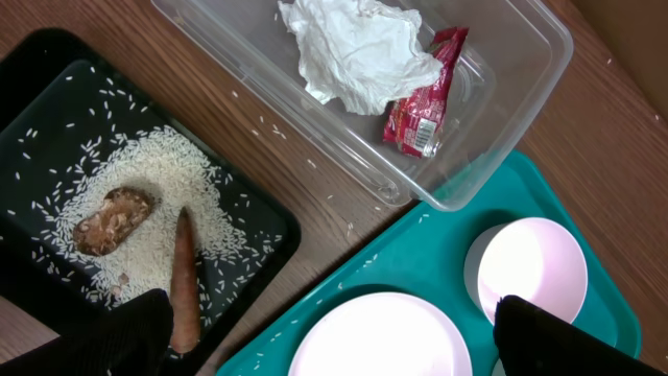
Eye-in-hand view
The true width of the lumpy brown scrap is 3.3 cm.
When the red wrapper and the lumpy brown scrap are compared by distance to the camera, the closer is the lumpy brown scrap.
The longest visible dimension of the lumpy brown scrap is 7.0 cm.
